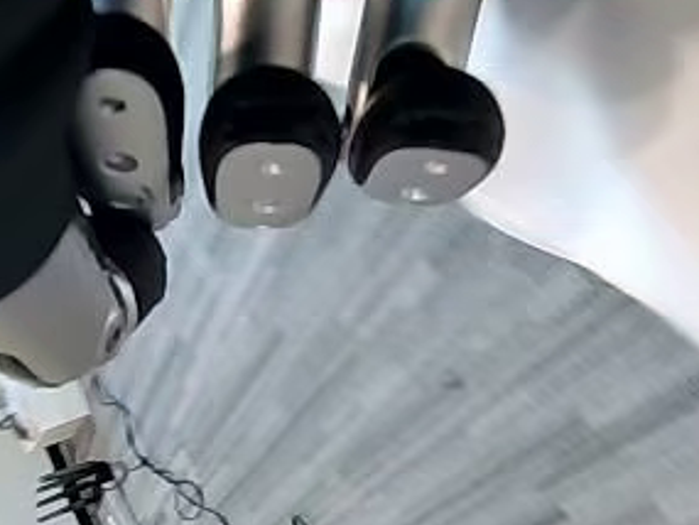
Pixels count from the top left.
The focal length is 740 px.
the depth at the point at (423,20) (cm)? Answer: 12.1cm.
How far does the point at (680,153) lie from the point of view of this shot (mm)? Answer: 164mm.
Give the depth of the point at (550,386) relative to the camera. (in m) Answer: 1.085m.
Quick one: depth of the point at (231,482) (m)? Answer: 1.984m.
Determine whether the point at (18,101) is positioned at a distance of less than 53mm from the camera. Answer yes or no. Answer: No.
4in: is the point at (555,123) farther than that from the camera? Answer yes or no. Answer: Yes.
